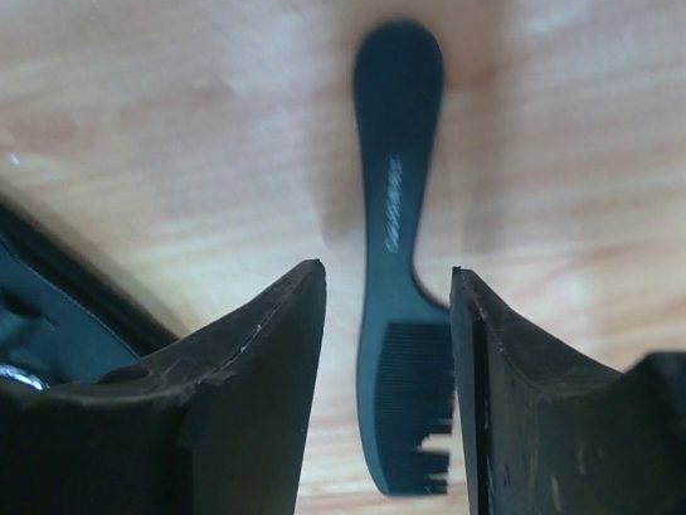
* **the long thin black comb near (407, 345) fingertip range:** 4.3 centimetres.
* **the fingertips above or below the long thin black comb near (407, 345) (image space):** Above.
